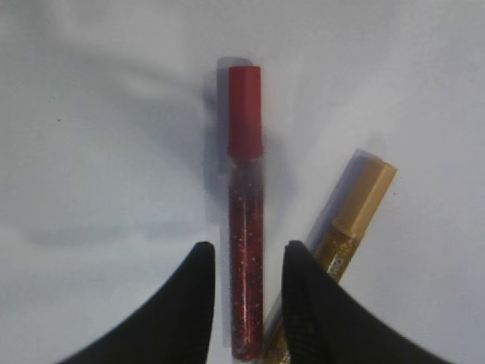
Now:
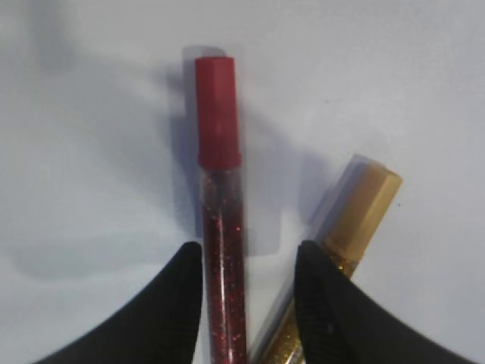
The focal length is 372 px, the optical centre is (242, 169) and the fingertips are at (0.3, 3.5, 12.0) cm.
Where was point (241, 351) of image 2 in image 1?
[258, 320]
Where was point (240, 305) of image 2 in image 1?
[259, 277]
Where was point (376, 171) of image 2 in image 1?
[374, 163]
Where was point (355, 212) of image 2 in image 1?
[356, 198]
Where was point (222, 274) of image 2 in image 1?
[245, 248]
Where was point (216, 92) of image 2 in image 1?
[245, 95]
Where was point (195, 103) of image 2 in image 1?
[228, 104]
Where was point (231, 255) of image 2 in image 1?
[253, 232]
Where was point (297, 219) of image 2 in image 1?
[309, 201]
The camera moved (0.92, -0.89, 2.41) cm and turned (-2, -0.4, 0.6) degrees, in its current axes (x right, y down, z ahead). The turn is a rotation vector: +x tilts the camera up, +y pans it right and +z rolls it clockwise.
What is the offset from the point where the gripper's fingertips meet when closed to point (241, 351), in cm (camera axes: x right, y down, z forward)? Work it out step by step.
Same point in image 1: (258, 320)
Lens distortion: small
Without the rotation = (258, 320) rotated by (2, 0.4, -0.6) degrees = (262, 305)
Parallax in y = 305 - 351 = -46 px
Pixels from centre = 305 - 169 = 136 px
Depth = (focal length · move down - pixels from centre · move ahead) / parallax = (372 · (-0.89) - 136 · 2.41) / (-46) = (-331.08 - 327.76) / (-46) = -658.84 / (-46) = 14.3 cm
Right of the camera = (x - centre x) · depth / focal length = (241 - 242) · 14.3 / 372 = 0.0 cm
Down from the camera = (y - centre y) · depth / focal length = (351 - 169) · 14.3 / 372 = 7.0 cm
Offset = (right, down, depth) - fingertips = (0.0, 7.0, 14.3) - (0.3, 3.5, 12.0) = (-0.3, 3.5, 2.3) cm
If I closed now, would that point be between the fingertips? no
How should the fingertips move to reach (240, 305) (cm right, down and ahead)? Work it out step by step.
Same point in image 1: (259, 277)
Lens distortion: small
Without the rotation = (259, 277) rotated by (2, 0.4, -0.6) degrees = (262, 263)
Parallax in y = 263 - 305 = -42 px
Pixels from centre = 263 - 169 = 94 px
Depth = (focal length · move down - pixels from centre · move ahead) / parallax = (372 · (-0.89) - 94 · 2.41) / (-42) = (-331.08 - 226.54) / (-42) = -557.62 / (-42) = 13.3 cm
Right of the camera = (x - centre x) · depth / focal length = (240 - 242) · 13.3 / 372 = -0.1 cm
Down from the camera = (y - centre y) · depth / focal length = (305 - 169) · 13.3 / 372 = 4.9 cm
Offset = (right, down, depth) - fingertips = (-0.1, 4.9, 13.3) - (0.3, 3.5, 12.0) = (-0.4, 1.4, 1.3) cm
If I closed now, would that point be between the fingertips? maybe
